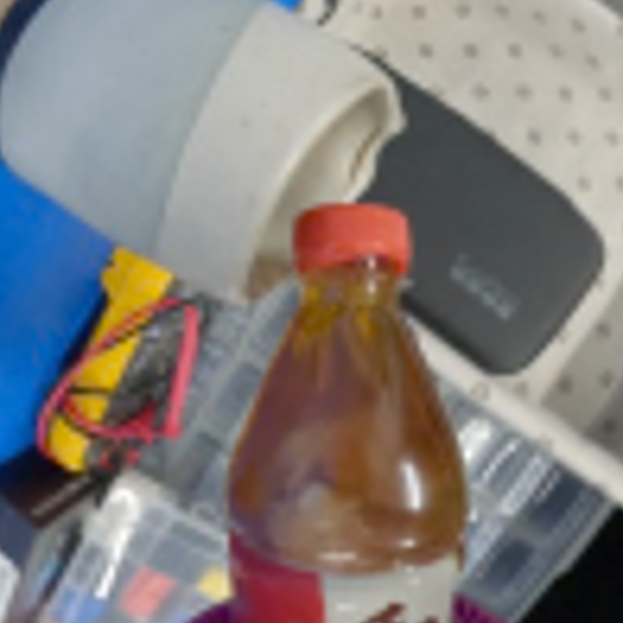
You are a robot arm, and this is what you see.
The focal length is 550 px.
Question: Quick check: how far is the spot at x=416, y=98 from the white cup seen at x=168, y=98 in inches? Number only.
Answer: 8.4

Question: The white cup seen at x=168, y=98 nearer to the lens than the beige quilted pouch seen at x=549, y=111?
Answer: Yes.

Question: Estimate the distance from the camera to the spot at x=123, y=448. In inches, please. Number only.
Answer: 13.9

